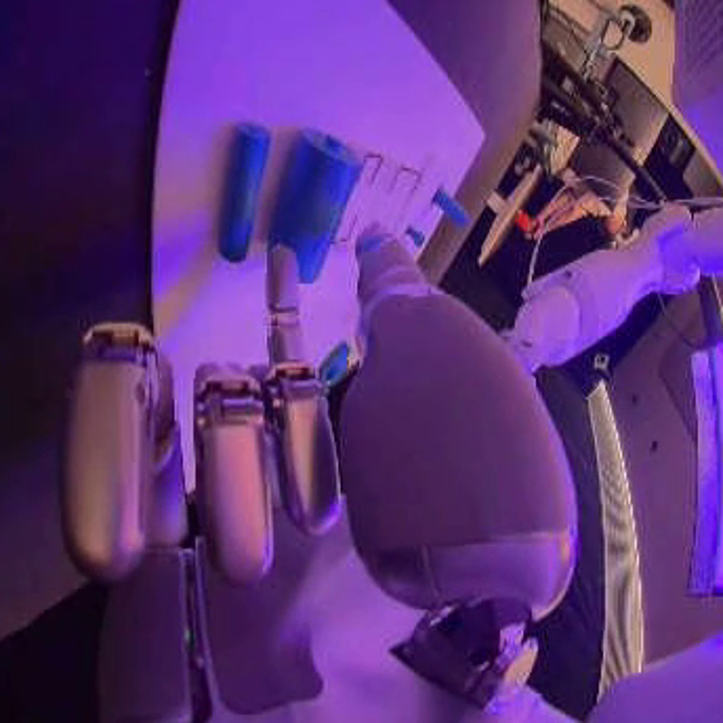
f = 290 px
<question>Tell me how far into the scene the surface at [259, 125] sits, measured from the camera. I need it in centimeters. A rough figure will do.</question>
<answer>10 cm.</answer>
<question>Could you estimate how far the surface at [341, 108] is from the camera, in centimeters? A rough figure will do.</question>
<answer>12 cm.</answer>
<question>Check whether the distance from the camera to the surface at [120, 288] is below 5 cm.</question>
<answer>Nope.</answer>
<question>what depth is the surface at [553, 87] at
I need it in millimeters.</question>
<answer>432 mm.</answer>
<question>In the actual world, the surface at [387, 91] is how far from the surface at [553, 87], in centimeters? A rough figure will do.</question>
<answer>63 cm.</answer>
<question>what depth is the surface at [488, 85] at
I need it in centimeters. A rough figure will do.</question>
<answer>23 cm.</answer>
